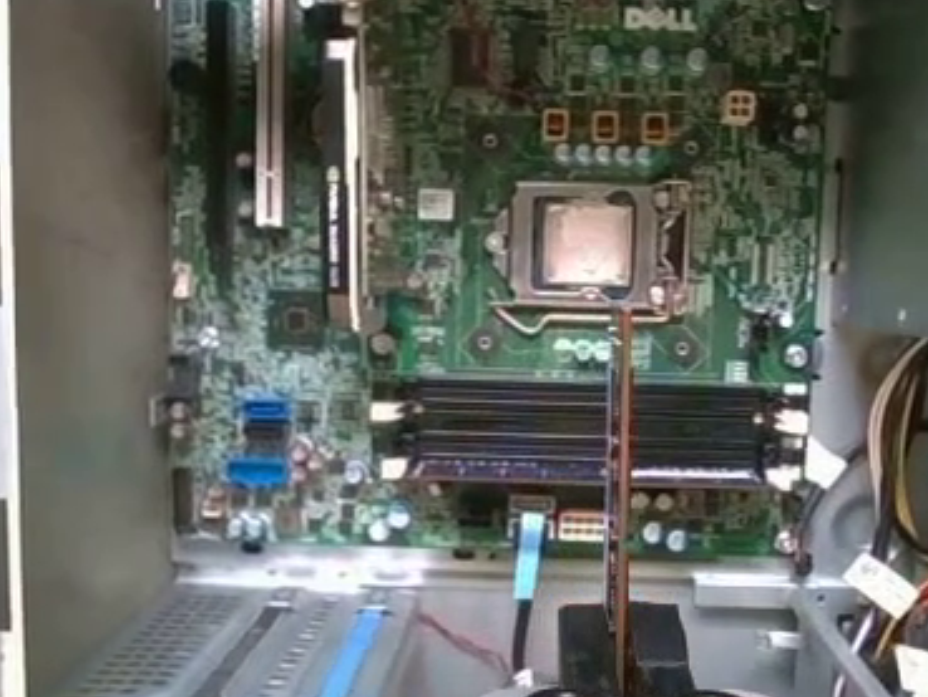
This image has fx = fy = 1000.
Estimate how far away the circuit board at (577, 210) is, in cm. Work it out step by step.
Actual size ≈ 24.4 cm
Edge pixels: (171, 202), (817, 215)
Size in pixels = √((817 − 171)² + (215 − 202)²) = 646 px
Depth = focal length × actual size / size in pixels = 1000 × 24.4 / 646 = 37.8 cm
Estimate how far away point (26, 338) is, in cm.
27.7
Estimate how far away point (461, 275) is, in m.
0.38
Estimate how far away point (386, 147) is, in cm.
33.0
